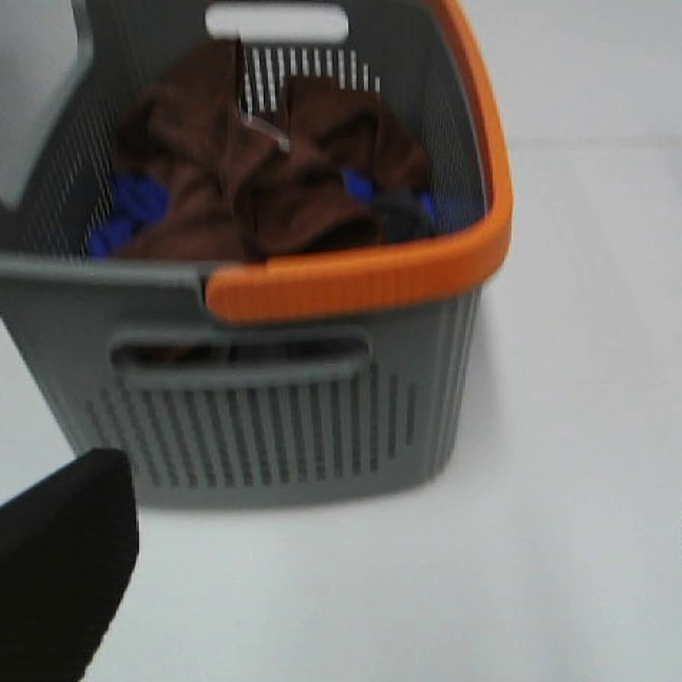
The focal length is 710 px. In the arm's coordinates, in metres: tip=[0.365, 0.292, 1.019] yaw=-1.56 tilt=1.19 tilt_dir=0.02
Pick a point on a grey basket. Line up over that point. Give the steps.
Grey basket: at (301, 416)
Spot straight below the gripper: below the image
Error right in the image: about -0.057 m
Error up in the image: about 0.168 m
Image right, in the arm's axes = (cos(yaw), sin(yaw)) = (cos(-1.56), sin(-1.56)) = (0.011, -1.000)
Image up, in the arm's axes = (-sin(yaw), cos(yaw)) = (1.000, 0.011)
Move = error right * image right + error up * image up = -0.057 * (0.011, -1.000) + 0.168 * (1.000, 0.011) = (0.167, 0.059) m
Goal = tip + move = (0.365, 0.292) + (0.167, 0.059) = (0.532, 0.351) m
Length of the move = sqrt(0.167^2 + 0.059^2) = 0.177 m
Lined up to begin with (within 0.02 m)? 0.177 >= 0.02, so no
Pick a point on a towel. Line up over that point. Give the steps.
Towel: at (265, 178)
Spot straight below the gripper: below the image
Error right in the image: about -0.091 m
Error up in the image: about 0.316 m
Image right, in the arm's axes = (cos(yaw), sin(yaw)) = (cos(-1.56), sin(-1.56)) = (0.011, -1.000)
Image up, in the arm's axes = (-sin(yaw), cos(yaw)) = (1.000, 0.011)
Move = error right * image right + error up * image up = -0.091 * (0.011, -1.000) + 0.316 * (1.000, 0.011) = (0.315, 0.094) m
Goal = tip + move = (0.365, 0.292) + (0.315, 0.094) = (0.680, 0.386) m
Length of the move = sqrt(0.315^2 + 0.094^2) = 0.329 m
Lined up to begin with (within 0.02 m)? 0.329 >= 0.02, so no
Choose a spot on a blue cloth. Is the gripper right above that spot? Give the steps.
Blue cloth: at (118, 221)
Spot straight below the gripper: below the image
Error right in the image: about -0.202 m
Error up in the image: about 0.337 m
Image right, in the arm's axes = (cos(yaw), sin(yaw)) = (cos(-1.56), sin(-1.56)) = (0.011, -1.000)
Image up, in the arm's axes = (-sin(yaw), cos(yaw)) = (1.000, 0.011)
Move = error right * image right + error up * image up = -0.202 * (0.011, -1.000) + 0.337 * (1.000, 0.011) = (0.335, 0.206) m
Goal = tip + move = (0.365, 0.292) + (0.335, 0.206) = (0.700, 0.498) m
Length of the move = sqrt(0.335^2 + 0.206^2) = 0.393 m
Lined up (within 0.02 m)? 0.393 >= 0.02, so no
